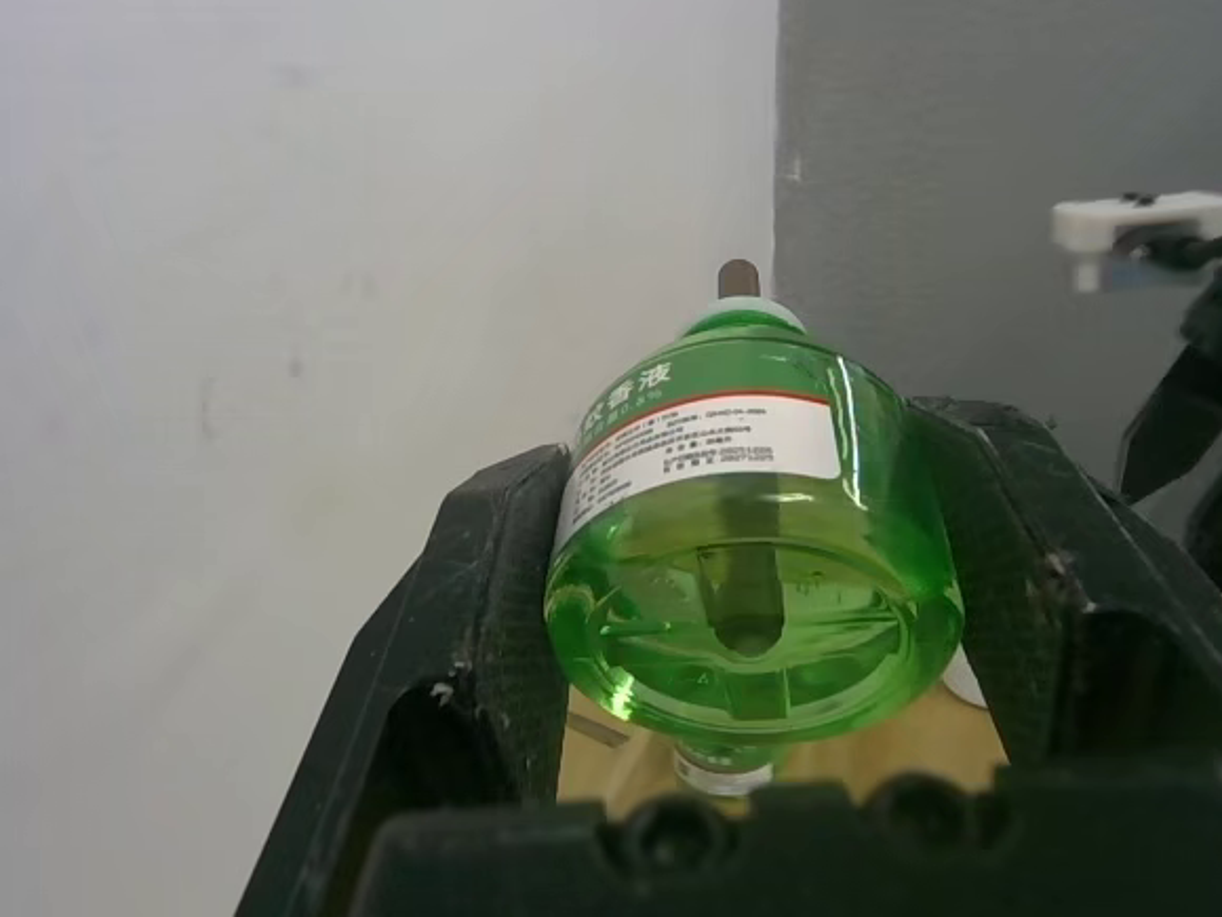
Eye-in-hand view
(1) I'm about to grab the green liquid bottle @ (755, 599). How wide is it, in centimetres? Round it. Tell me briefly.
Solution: 5 cm or so.
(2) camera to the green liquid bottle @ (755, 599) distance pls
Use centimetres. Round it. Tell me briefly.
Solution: Close to 8 cm.
